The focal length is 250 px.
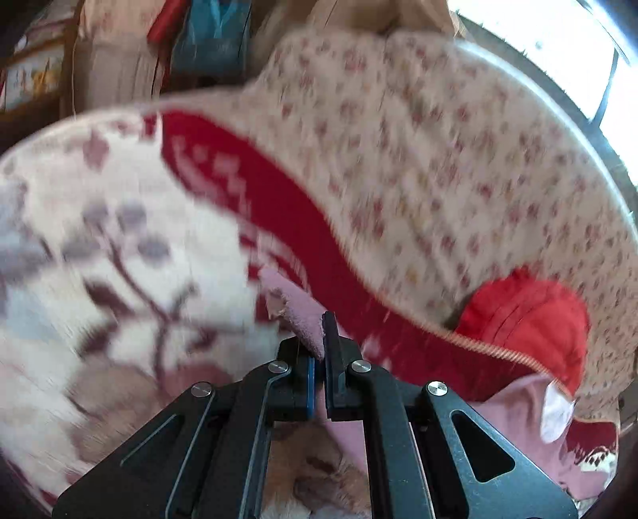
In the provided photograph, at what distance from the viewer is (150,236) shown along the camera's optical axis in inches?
6.04

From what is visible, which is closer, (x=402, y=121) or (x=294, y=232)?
(x=294, y=232)

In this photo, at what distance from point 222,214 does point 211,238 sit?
27 millimetres

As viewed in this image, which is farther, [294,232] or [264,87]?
[264,87]

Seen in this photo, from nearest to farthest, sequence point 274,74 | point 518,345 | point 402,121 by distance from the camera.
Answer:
point 518,345 → point 402,121 → point 274,74

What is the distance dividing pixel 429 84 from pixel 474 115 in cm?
10.2

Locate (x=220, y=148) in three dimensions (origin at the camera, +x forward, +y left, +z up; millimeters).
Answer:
(240, 107, 126)

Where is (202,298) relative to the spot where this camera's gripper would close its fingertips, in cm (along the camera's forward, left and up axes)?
(3.7, 8.3, 0.7)

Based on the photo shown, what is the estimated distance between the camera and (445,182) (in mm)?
371

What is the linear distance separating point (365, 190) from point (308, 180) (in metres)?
0.096

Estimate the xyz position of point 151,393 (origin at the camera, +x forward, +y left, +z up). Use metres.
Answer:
(0.113, 0.104, -0.084)

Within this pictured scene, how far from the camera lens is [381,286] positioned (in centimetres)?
39.4

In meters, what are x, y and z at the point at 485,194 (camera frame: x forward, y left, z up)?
(0.356, -0.305, 0.121)

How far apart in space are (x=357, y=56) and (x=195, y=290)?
509 millimetres

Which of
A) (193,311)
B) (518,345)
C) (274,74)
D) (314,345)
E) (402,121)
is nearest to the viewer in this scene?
(314,345)

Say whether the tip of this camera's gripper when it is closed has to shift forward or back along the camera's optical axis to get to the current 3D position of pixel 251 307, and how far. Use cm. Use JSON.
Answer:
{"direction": "forward", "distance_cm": 6.5}

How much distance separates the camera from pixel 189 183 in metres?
0.196

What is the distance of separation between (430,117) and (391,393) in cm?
45.7

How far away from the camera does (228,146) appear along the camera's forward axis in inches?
9.77

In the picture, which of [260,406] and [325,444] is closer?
[260,406]

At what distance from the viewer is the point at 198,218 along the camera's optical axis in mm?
188

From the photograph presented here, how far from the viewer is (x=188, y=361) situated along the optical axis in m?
0.140

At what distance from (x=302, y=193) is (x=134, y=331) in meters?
0.233

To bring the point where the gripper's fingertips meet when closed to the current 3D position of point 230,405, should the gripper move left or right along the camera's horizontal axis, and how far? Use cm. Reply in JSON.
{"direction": "left", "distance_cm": 2.7}

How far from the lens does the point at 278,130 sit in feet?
1.309

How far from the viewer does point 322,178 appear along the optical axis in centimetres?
37.2

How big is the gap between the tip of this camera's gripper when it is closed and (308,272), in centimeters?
13.7
